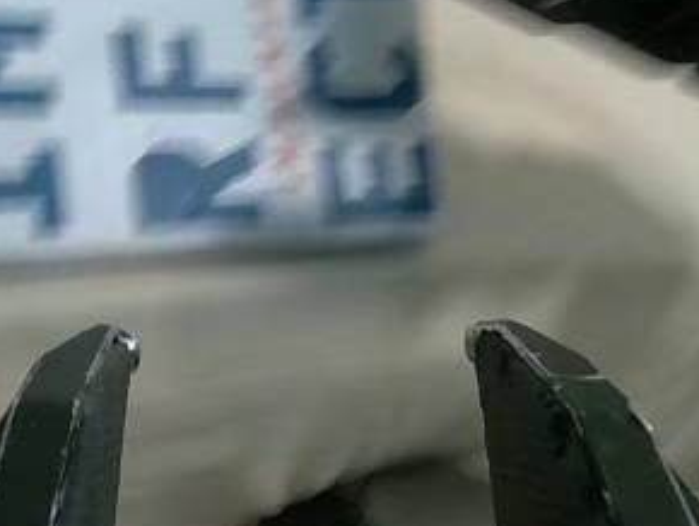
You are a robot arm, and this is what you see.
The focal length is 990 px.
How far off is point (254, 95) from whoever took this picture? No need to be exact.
31 cm.
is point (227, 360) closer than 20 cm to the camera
no
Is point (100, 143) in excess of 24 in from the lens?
no
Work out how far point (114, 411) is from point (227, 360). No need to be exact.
I'd say 20 cm.
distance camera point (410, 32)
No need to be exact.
It's roughly 34 cm from the lens.
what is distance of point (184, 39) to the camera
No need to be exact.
Somewhere near 30 cm.
